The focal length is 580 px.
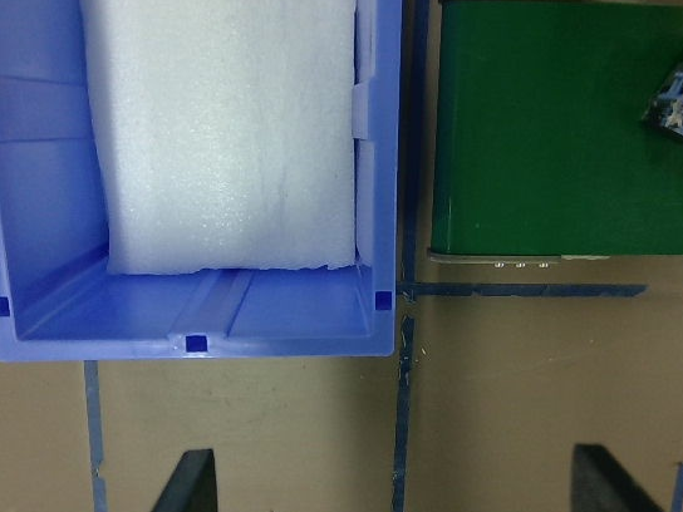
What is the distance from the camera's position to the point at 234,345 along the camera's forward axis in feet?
0.967

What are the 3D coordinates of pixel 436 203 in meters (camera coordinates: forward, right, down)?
(0.357, 0.058, -0.032)

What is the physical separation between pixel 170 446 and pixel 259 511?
91 millimetres

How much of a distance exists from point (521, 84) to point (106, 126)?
255 mm

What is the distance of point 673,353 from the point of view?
460 millimetres

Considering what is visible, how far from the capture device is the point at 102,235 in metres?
0.389

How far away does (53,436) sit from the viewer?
0.452 meters

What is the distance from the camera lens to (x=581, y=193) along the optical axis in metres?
0.352

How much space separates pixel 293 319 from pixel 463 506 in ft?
0.880

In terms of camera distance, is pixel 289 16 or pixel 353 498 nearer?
pixel 289 16

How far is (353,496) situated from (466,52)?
0.349 metres

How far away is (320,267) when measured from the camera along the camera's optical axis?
15.80 inches

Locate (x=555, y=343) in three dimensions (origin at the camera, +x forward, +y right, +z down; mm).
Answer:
(452, 166, 68)

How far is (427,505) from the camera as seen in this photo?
479 millimetres

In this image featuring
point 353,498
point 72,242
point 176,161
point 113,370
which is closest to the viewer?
point 72,242

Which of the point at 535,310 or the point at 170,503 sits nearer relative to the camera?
the point at 170,503

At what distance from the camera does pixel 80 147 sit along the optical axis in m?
0.357

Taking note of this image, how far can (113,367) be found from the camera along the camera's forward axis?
441mm

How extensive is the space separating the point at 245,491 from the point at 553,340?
0.272m

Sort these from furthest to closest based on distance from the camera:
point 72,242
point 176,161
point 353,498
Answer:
1. point 353,498
2. point 176,161
3. point 72,242

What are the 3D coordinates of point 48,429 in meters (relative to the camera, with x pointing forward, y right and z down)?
(0.450, -0.226, 0.134)

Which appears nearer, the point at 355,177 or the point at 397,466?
the point at 355,177

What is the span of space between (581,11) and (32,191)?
316 millimetres
